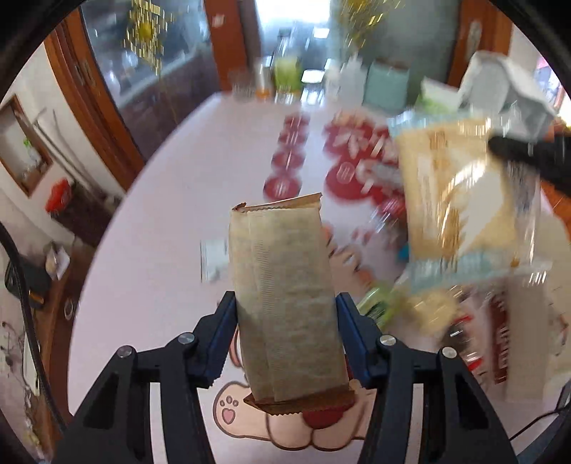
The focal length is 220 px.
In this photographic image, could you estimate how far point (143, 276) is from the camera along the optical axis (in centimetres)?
25.5

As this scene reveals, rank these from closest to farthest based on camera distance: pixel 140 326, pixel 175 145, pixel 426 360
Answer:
pixel 426 360 < pixel 140 326 < pixel 175 145

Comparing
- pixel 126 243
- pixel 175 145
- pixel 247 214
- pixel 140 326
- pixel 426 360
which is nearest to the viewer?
pixel 426 360

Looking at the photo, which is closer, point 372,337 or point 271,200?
point 372,337

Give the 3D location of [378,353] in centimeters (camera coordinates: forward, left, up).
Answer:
(7.1, -3.6, -4.2)

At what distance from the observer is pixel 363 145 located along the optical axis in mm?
363

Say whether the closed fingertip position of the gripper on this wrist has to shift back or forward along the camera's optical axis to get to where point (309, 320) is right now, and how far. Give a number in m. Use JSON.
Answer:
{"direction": "back", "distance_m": 0.025}

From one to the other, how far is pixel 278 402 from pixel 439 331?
0.653 ft

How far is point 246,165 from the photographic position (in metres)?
0.348

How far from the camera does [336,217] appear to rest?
0.282 metres

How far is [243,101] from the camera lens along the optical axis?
1.637 ft

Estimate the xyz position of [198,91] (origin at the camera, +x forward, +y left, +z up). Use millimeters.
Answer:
(1390, 699, 1240)

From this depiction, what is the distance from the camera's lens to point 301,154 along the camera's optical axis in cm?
35.4

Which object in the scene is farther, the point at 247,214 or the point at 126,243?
the point at 126,243

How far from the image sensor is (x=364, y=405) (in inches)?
6.51

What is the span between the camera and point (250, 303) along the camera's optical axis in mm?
111

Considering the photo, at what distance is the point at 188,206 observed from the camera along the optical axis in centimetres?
31.0

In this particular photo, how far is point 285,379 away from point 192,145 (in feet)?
1.490

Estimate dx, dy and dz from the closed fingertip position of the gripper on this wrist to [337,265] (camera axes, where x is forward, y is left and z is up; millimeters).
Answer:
(117, -61, 8)

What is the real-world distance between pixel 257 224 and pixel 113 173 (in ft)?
4.072

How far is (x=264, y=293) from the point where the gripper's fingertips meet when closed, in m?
0.023

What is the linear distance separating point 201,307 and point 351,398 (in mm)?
191

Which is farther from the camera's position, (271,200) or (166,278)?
(271,200)

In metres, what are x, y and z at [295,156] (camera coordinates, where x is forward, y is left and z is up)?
(0.351, -0.019, 0.144)

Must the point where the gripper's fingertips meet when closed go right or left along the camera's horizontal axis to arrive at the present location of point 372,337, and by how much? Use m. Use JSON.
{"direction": "right", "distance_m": 0.036}

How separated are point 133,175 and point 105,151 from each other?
22.4 centimetres

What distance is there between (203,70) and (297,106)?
1.521 meters
